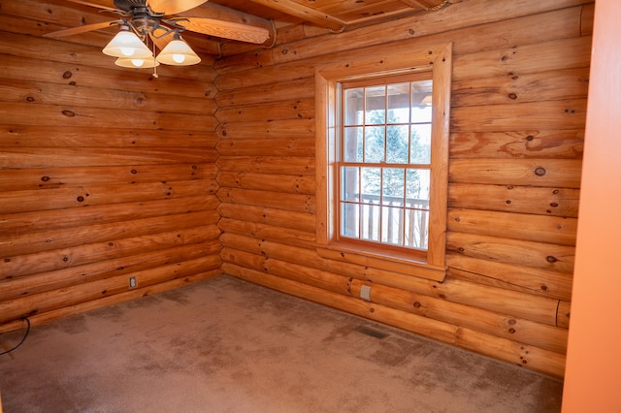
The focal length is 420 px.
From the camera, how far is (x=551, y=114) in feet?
8.98

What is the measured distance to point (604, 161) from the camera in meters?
1.72

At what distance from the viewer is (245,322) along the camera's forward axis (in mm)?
3891

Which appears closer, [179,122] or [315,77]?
[315,77]

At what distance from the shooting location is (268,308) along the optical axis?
13.8ft

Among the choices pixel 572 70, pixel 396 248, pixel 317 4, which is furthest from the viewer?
pixel 396 248

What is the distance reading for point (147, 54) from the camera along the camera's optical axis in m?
2.31

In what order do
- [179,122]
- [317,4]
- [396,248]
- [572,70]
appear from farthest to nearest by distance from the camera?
1. [179,122]
2. [396,248]
3. [317,4]
4. [572,70]

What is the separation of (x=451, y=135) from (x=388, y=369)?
1.82m

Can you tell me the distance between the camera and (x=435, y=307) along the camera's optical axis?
11.3 ft

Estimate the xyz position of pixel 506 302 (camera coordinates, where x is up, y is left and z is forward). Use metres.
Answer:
(-0.71, -1.44, 3.06)

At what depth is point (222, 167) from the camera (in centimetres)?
517

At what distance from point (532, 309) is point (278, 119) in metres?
2.94

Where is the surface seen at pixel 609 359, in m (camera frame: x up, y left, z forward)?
(-0.65, -1.28, 1.78)

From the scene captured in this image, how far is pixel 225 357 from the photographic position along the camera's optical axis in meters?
3.26

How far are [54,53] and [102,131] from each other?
77 centimetres

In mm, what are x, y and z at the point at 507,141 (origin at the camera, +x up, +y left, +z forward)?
(462, -1392, 2932)

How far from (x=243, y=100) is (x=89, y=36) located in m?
1.62

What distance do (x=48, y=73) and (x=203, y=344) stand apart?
278cm

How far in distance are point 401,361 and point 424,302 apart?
1.87 feet

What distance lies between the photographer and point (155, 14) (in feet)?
7.01

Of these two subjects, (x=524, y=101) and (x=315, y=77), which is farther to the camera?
(x=315, y=77)
